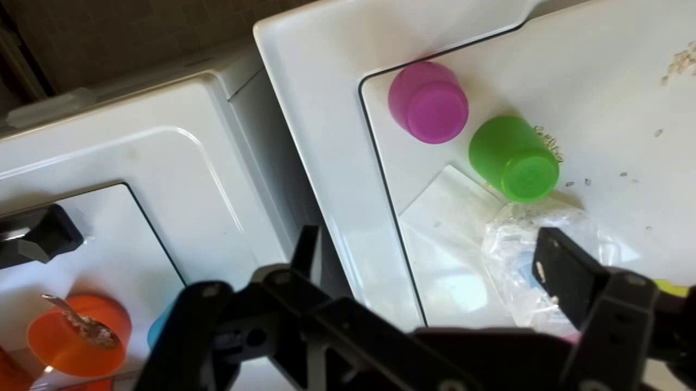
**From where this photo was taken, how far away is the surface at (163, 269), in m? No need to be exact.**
The distance between the lens and the surface at (163, 269) is 0.52m.

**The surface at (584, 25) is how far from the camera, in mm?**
The estimated depth of the surface at (584, 25) from the camera is 404mm.

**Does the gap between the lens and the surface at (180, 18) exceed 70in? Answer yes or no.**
No.

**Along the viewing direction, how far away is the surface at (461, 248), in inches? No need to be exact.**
Looking through the camera, the surface at (461, 248) is about 20in away.

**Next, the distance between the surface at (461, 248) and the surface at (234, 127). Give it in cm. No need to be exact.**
As the crow flies, the surface at (461, 248) to the surface at (234, 127) is 32cm.

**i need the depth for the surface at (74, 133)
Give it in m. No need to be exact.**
Along the camera's viewing axis, the surface at (74, 133) is 0.44m out.

